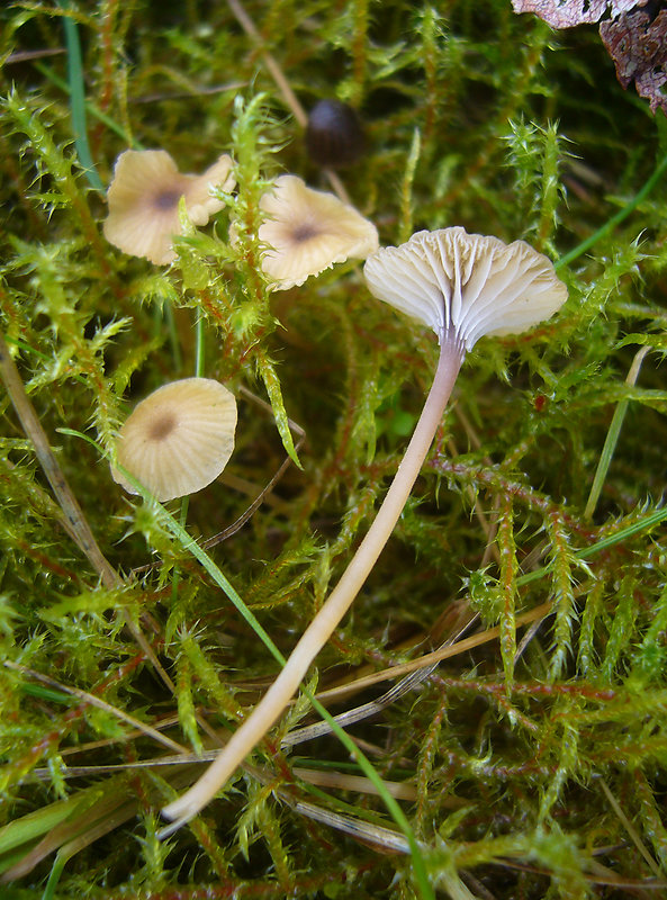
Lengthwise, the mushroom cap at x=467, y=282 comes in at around 15 millimetres.
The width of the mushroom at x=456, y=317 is 12 millimetres.
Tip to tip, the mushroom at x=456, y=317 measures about 47 millimetres.
